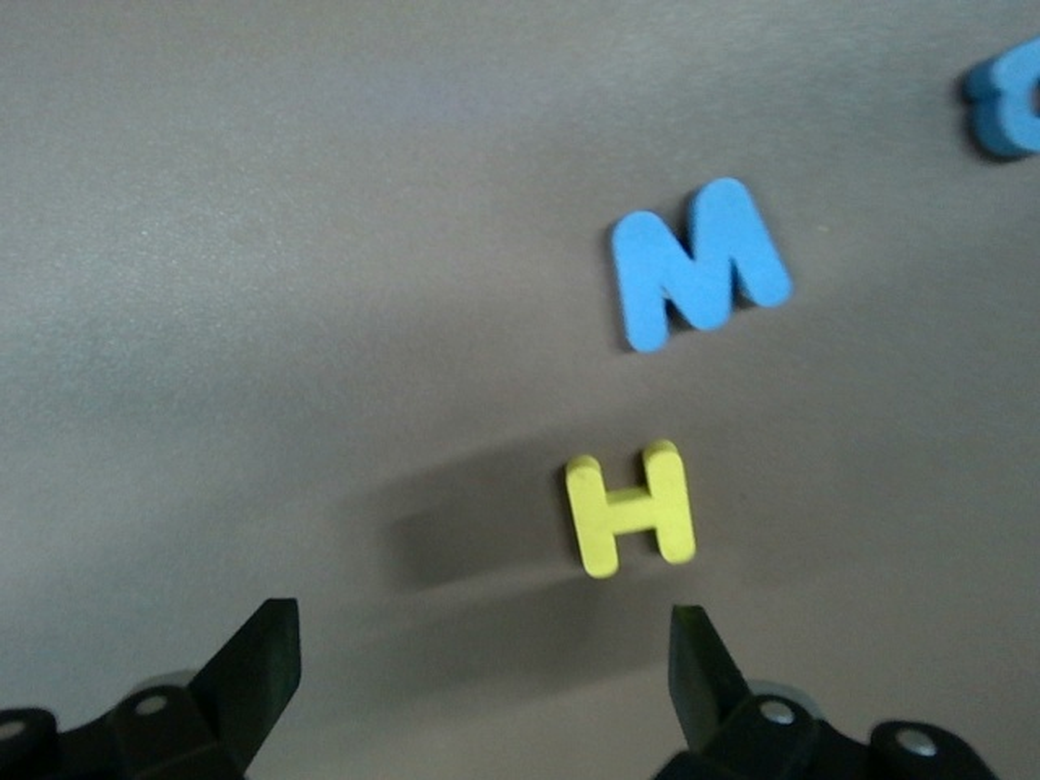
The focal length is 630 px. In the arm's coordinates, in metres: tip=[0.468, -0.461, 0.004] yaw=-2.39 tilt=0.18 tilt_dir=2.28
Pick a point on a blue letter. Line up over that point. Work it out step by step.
Blue letter: at (735, 251)
Going straight down, the gripper lands at: (488, 606)
Offset right in the picture ≈ 0.060 m
Offset up in the picture ≈ 0.096 m
Picture right, in the arm's axes = (cos(yaw), sin(yaw)) = (cos(-2.39), sin(-2.39)) = (-0.731, -0.683)
Picture up, in the arm's axes = (-sin(yaw), cos(yaw)) = (0.683, -0.731)
Move = offset right * picture right + offset up * picture up = 0.060 * (-0.731, -0.683) + 0.096 * (0.683, -0.731) = (0.022, -0.111) m
Goal = tip + move = (0.468, -0.461) + (0.022, -0.111) = (0.490, -0.572) m
Length of the move = sqrt(0.022^2 + (-0.111)^2) = 0.113 m
Lined up before moving (within 0.02 m)? 0.113 >= 0.02, so no
